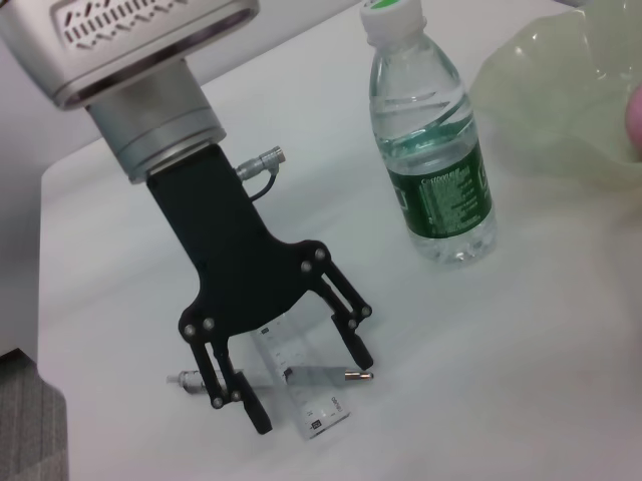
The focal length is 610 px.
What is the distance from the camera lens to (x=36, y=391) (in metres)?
1.48

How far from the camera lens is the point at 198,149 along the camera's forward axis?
303mm

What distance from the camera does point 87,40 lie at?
248 millimetres

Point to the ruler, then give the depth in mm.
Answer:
(306,386), 381 mm

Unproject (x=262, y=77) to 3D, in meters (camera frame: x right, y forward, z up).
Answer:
(-0.082, 0.767, 0.207)

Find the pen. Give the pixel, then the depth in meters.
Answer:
(336, 377), 0.373 meters

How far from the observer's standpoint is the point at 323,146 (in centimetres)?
59.2

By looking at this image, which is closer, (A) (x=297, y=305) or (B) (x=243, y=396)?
(B) (x=243, y=396)

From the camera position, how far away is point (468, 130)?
0.36 meters

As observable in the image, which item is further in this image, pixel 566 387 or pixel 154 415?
pixel 154 415

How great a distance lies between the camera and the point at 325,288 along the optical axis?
33.1cm

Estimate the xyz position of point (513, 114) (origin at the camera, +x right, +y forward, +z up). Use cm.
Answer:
(14.3, 47.1, 9.8)

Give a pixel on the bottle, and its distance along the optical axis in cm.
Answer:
[433, 170], 36.1 cm

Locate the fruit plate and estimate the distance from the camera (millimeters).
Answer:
(562, 90), 499 millimeters

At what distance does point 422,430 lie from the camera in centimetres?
33.3

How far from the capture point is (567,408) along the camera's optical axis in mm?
314

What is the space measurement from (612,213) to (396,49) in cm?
18.6

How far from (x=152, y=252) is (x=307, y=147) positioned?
179 mm

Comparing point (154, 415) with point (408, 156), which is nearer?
point (408, 156)

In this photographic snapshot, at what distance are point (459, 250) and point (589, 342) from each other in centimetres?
9.9

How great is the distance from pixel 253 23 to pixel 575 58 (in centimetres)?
45.3
